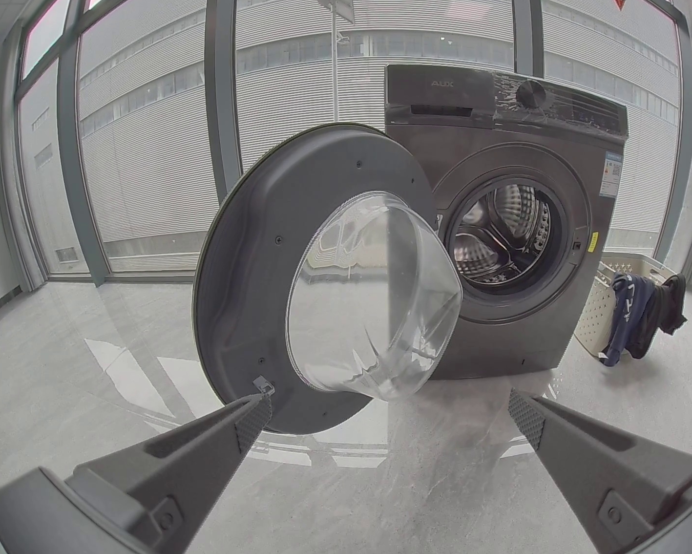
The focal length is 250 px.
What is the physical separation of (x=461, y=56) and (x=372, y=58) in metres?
0.421

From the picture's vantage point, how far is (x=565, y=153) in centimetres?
38.3

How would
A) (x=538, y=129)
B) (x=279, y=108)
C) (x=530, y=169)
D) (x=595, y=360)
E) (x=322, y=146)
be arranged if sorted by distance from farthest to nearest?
(x=279, y=108), (x=595, y=360), (x=530, y=169), (x=538, y=129), (x=322, y=146)

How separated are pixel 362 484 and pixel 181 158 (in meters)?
1.688

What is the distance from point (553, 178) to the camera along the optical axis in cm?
41.8

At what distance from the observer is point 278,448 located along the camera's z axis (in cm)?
60.1

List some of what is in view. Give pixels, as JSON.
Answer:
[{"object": "glossy stone floor", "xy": [385, 521]}]

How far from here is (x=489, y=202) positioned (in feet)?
1.717

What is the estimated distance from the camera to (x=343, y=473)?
0.528 metres

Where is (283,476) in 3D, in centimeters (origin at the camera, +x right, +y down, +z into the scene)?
(-16.7, 48.7, 52.9)

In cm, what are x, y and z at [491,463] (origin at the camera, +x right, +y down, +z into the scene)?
(33.9, 46.8, 47.7)

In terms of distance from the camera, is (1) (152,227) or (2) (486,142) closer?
(2) (486,142)

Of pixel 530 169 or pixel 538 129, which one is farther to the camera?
pixel 530 169

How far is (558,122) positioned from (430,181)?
0.309m

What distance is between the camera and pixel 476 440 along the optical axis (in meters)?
0.543

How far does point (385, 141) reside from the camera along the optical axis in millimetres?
296

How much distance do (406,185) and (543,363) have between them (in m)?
0.760

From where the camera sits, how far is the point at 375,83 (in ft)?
3.250
